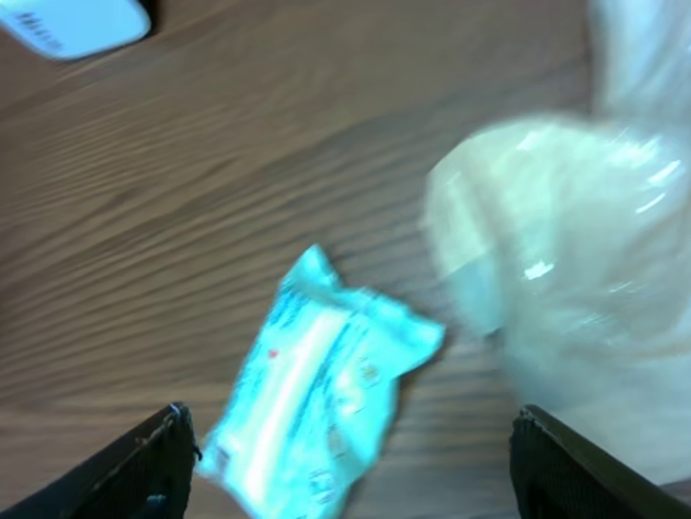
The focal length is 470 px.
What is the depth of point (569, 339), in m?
0.168
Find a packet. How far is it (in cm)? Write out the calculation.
Position in the image: (294, 440)
Edge pixels: (246, 359), (383, 435)
Size in pixels = √((383 - 246)² + (435 - 359)²) = 157 px
Actual size ≈ 6.9 cm
Distance = focal length × actual size / size in pixels = 470 × 6.9 / 157 = 20.7 cm
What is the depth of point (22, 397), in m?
0.292
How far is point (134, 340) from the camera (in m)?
0.270
